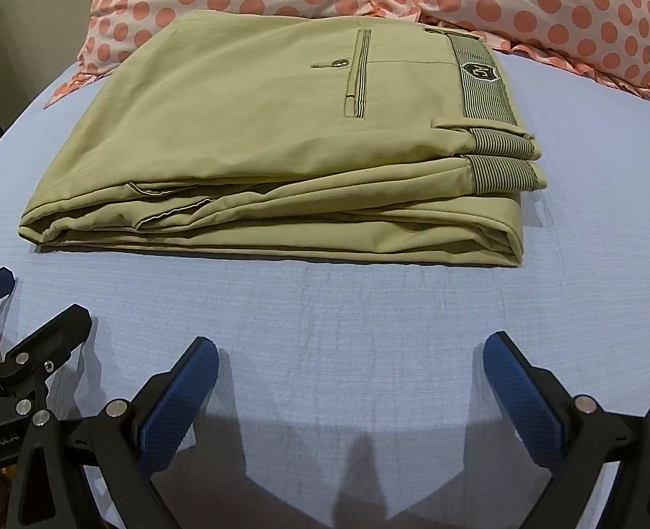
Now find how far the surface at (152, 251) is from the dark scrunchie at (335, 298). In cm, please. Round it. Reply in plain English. I don't see any dark scrunchie in this image.
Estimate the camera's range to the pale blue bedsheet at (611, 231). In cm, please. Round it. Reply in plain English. The pale blue bedsheet at (611, 231) sits about 13 cm away.
